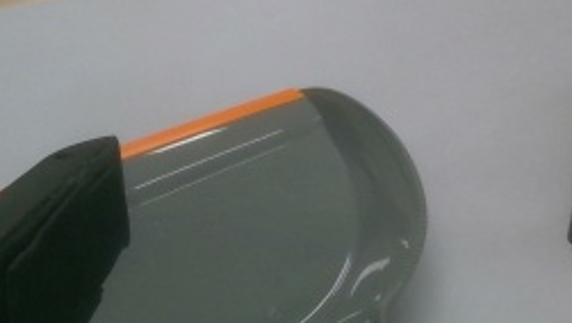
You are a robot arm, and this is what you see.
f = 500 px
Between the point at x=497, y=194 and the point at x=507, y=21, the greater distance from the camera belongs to the point at x=507, y=21.
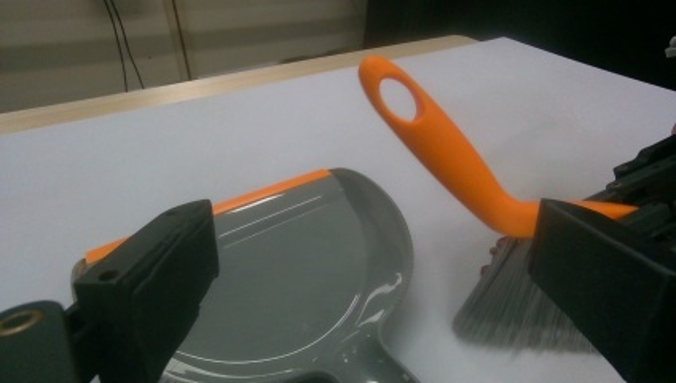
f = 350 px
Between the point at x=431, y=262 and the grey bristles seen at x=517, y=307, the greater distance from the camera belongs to the point at x=431, y=262.
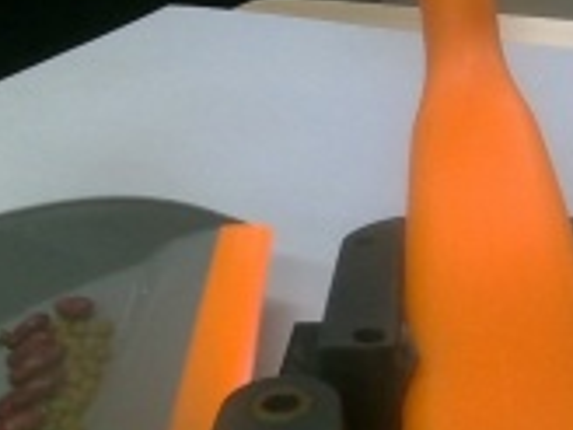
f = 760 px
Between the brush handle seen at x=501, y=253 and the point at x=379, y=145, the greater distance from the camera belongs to the point at x=379, y=145.
